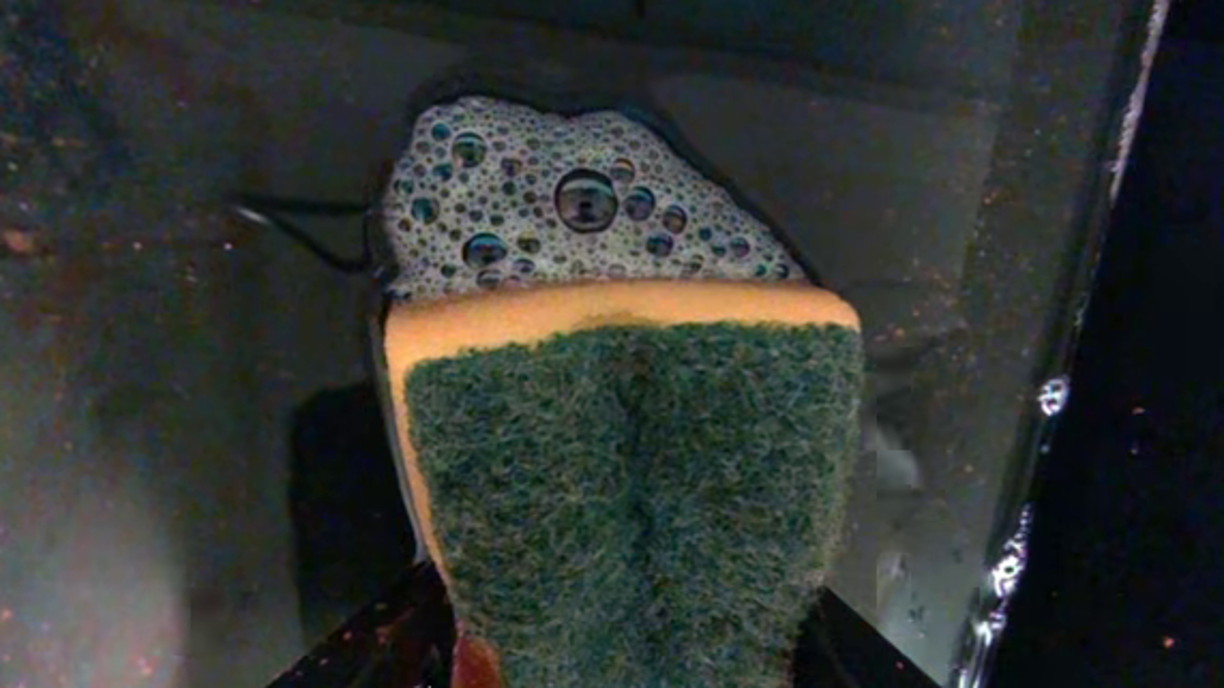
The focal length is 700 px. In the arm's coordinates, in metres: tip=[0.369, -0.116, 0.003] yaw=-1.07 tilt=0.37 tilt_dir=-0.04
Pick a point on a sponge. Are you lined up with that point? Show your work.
Sponge: at (635, 509)
Where the gripper would land: (601, 603)
Error right in the picture: about 0.000 m
Error up in the picture: about 0.019 m
Picture right, in the arm's axes = (cos(yaw), sin(yaw)) = (cos(-1.07), sin(-1.07)) = (0.480, -0.877)
Picture up, in the arm's axes = (-sin(yaw), cos(yaw)) = (0.877, 0.480)
Move = error right * picture right + error up * picture up = 0.000 * (0.480, -0.877) + 0.019 * (0.877, 0.480) = (0.017, 0.009) m
Goal = tip + move = (0.369, -0.116) + (0.017, 0.009) = (0.386, -0.107) m
Length of the move = sqrt(0.017^2 + 0.009^2) = 0.019 m
Lined up (within 0.02 m)? 0.019 < 0.02, so yes
